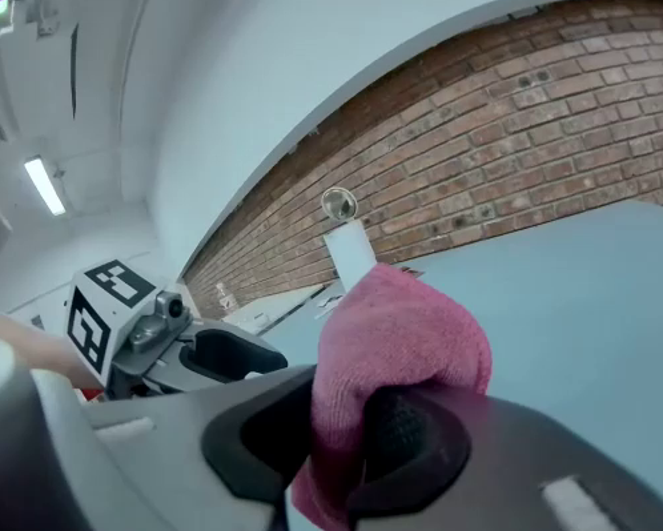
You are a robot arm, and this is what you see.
Please determine how far apart the surface at (302, 288) and the pink cloth seen at (401, 330) are. Answer in cm. Answer in a sentence. Answer: Taking depth into account, the surface at (302, 288) and the pink cloth seen at (401, 330) are 112.6cm apart.
Determine whether the surface at (377, 341) is located at a distance greater than 6cm from the camera. Answer: yes
For my depth test, please say which of the surface at (416, 178) and the pink cloth seen at (401, 330) is the farther object. Answer in a sentence. Answer: Given the surface at (416, 178) and the pink cloth seen at (401, 330), the farther one from the lens is the surface at (416, 178).
I'm checking: the surface at (329, 433) further than 20cm from the camera? Answer: no
Tell me the distance from the viewpoint to the surface at (250, 245). Answer in cm. Answer in a sentence. Answer: The surface at (250, 245) has a depth from the camera of 141.1cm.
